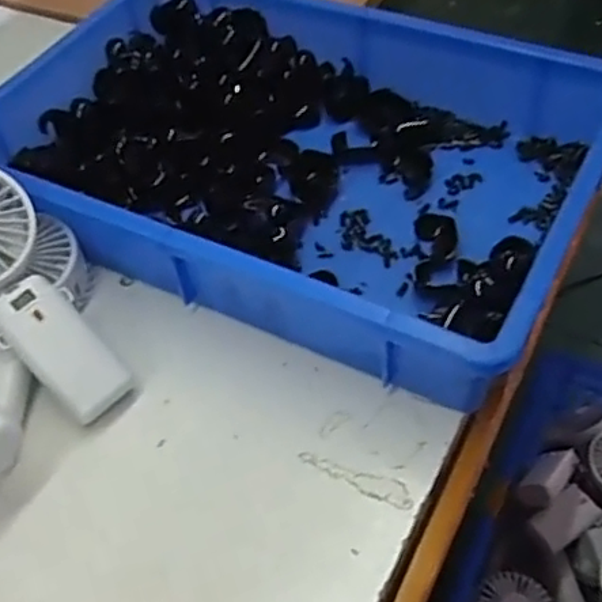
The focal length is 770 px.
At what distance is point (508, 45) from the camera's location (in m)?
0.588

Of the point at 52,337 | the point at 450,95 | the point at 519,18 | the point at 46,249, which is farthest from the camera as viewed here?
the point at 519,18

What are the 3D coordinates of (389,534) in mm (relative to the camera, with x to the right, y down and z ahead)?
(48, 127, 415)

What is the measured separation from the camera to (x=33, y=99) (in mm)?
618

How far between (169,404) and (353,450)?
0.393ft

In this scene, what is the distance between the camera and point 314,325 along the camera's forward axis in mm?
464

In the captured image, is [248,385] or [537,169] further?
[537,169]

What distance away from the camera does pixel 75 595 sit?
0.405 meters

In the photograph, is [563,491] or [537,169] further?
[563,491]

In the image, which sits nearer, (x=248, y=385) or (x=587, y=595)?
(x=248, y=385)

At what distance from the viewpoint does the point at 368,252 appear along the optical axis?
54.8cm

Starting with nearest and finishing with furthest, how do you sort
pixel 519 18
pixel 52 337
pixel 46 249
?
1. pixel 52 337
2. pixel 46 249
3. pixel 519 18

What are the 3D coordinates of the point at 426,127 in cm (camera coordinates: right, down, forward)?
(10.2, -14.2, 62.6)

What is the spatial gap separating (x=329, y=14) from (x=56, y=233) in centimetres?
29.5

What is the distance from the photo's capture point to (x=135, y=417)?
47.4cm

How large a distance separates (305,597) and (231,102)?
1.317 feet

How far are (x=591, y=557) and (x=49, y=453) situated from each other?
2.064 ft

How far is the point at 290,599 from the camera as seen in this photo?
0.398 m

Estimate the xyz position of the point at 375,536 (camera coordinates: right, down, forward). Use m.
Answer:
(0.041, 0.128, 0.416)

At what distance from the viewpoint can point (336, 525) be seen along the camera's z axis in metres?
0.424

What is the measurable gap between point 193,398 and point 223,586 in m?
0.123

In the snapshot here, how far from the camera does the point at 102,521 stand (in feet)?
1.405

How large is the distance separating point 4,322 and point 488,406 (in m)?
0.299
